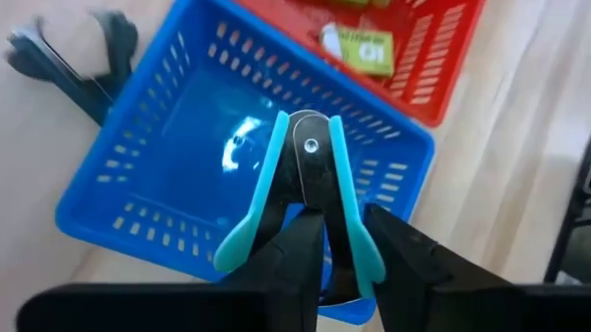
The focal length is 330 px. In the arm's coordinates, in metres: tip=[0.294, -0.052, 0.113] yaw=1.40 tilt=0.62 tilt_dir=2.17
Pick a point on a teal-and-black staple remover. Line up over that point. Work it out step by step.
Teal-and-black staple remover: pixel (311, 193)
Spot straight below the gripper: (243, 199)
Offset right in the image ≈ -0.015 m, after correcting for the viewing angle (in raw pixels, the point is right of the landing spot)
Offset up in the image ≈ 0.009 m
Image right, in the arm's axes = (cos(yaw), sin(yaw)) = (cos(1.40), sin(1.40)) = (0.170, 0.985)
Image up, in the arm's axes = (-sin(yaw), cos(yaw)) = (-0.985, 0.170)
Move = offset right × image right + offset up × image up = -0.015 × (0.170, 0.985) + 0.009 × (-0.985, 0.170) = (-0.011, -0.013) m
Target = tip + move = (0.294, -0.052) + (-0.011, -0.013) = (0.283, -0.065) m
Distance to move = √((-0.011)² + (-0.013)²) = 0.017 m
Lined up already (within 0.02 m)? 0.017 < 0.02, so yes
